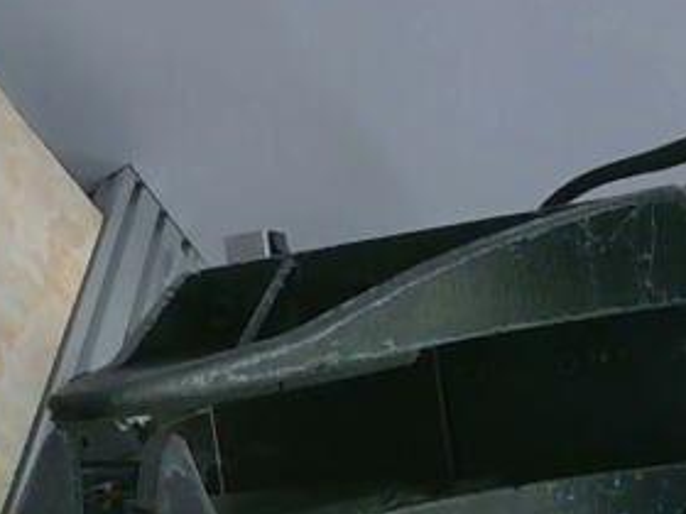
Depth to pixel (72, 400), please. Use millimetres. 153
Estimate the camera's range to pixel (403, 436). Use millimetres. 204
Distance of pixel (290, 148) from the lens in millimetres? 759
How much distance separates the camera from pixel (422, 20) in millimetres? 708
Compute the norm of the vector from pixel (422, 20) to pixel (420, 15). Use millimetres. 4
How much distance separates the camera from pixel (358, 37) in millimetres? 713
Need depth of pixel (15, 187) from the camera. Use millimetres. 617
